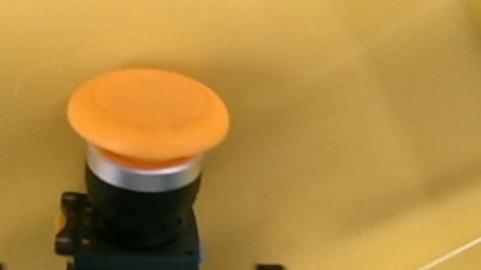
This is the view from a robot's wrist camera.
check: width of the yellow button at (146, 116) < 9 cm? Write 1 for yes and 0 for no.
1
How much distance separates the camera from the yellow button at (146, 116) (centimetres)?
about 14.8 cm
